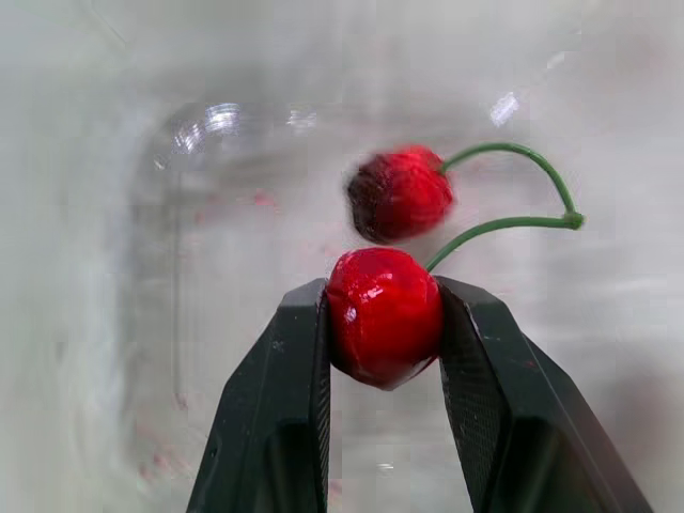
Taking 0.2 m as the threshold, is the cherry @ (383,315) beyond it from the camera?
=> no
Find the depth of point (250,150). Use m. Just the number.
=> 0.139
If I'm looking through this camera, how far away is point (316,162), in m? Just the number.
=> 0.139
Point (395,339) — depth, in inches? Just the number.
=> 3.1
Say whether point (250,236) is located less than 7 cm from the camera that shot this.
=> no
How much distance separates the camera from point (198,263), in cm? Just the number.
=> 13.8
